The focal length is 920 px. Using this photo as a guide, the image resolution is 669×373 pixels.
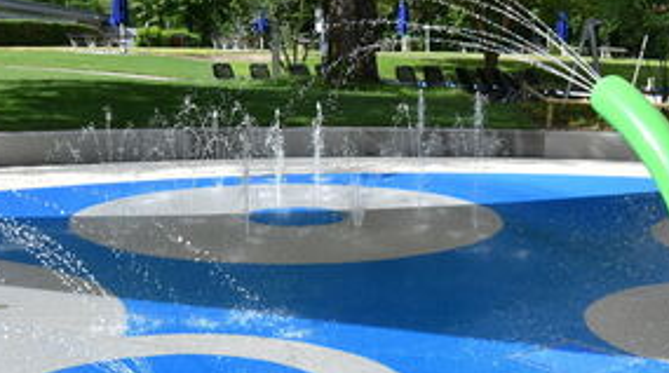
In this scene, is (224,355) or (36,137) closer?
(224,355)

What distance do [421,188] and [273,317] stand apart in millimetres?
6129

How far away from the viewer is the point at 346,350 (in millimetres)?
5848

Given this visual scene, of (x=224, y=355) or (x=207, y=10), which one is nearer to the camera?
(x=224, y=355)

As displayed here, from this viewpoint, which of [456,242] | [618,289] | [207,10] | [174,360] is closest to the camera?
[174,360]

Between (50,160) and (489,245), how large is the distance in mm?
8032

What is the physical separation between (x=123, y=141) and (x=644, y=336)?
10.6 meters

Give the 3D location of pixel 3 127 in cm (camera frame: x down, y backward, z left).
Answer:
(-99, -1624, 535)

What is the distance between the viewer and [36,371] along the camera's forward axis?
5590 millimetres

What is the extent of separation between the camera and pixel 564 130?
643 inches

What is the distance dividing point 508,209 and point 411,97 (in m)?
10.7

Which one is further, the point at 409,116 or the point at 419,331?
the point at 409,116

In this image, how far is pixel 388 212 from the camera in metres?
10.6

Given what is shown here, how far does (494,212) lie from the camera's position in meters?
10.7

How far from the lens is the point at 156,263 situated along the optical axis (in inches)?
324

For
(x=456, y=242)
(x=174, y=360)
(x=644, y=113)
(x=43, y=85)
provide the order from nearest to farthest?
(x=644, y=113) < (x=174, y=360) < (x=456, y=242) < (x=43, y=85)

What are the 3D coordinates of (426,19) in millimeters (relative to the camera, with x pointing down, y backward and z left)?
(-7057, -38475, -3893)

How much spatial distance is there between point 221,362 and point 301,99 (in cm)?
1510

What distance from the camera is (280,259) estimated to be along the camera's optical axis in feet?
27.3

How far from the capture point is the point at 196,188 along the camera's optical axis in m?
12.2

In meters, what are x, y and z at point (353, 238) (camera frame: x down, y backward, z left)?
(0.51, -9.21, -0.21)

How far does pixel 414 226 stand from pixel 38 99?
13078mm

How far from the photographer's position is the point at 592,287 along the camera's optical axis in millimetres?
7301
